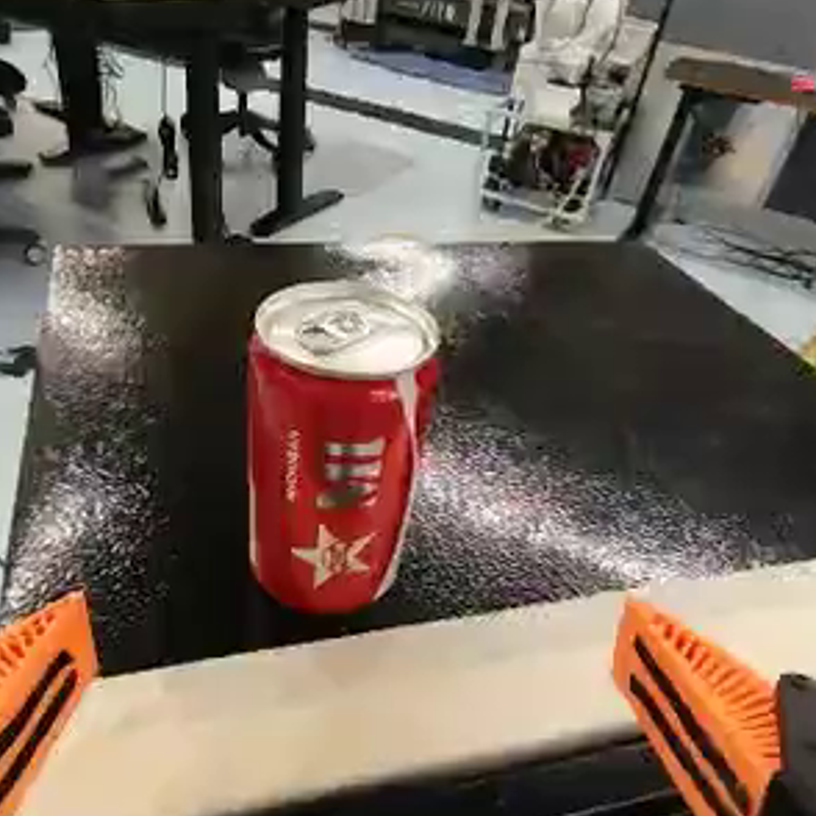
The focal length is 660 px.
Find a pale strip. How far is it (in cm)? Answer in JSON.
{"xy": [367, 711], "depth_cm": 21.4}
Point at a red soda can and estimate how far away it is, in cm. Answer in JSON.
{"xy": [340, 462], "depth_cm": 20.1}
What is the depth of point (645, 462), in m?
0.333
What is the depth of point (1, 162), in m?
2.735
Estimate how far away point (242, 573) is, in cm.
25.8
